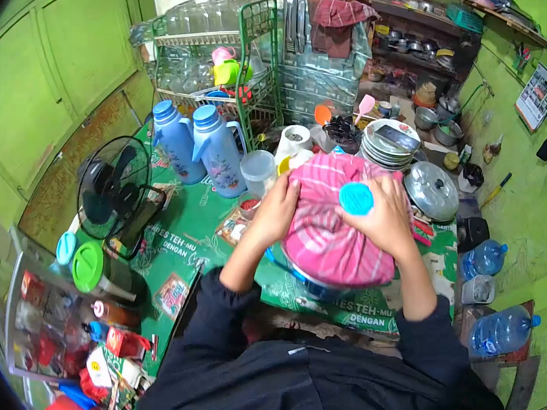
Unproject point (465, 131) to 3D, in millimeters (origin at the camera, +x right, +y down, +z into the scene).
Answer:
(2095, -798, 1790)

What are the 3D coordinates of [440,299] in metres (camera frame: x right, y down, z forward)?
(0.281, 0.173, 0.298)

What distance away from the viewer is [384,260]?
0.330 metres

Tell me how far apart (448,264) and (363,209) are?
61.4 centimetres

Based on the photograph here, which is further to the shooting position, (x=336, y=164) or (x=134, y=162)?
(x=134, y=162)

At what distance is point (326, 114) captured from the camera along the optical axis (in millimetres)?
849

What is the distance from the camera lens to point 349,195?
362 mm

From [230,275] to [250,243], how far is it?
62mm

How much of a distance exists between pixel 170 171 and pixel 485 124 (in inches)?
102.59

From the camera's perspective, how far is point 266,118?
0.993 metres

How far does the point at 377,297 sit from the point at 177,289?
658 millimetres

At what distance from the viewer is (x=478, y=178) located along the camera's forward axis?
4.851 ft

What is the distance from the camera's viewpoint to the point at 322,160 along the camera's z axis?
429 mm

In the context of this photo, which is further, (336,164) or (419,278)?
(336,164)

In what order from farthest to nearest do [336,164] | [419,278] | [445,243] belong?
[445,243], [336,164], [419,278]

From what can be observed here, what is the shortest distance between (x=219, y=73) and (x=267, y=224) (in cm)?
59.4

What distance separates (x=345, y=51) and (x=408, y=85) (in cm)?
268.0

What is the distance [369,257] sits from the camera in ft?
1.114

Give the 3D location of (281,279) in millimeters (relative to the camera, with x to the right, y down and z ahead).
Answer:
(20, 235, 704)

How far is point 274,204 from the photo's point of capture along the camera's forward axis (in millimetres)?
364

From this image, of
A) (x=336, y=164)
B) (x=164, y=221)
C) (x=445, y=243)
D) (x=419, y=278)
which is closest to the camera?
(x=419, y=278)

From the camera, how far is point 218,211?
86.7 cm
